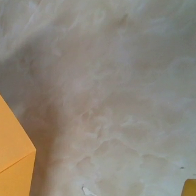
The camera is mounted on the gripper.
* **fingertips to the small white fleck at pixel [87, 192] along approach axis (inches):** 3
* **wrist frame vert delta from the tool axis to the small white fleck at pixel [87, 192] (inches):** down by 4
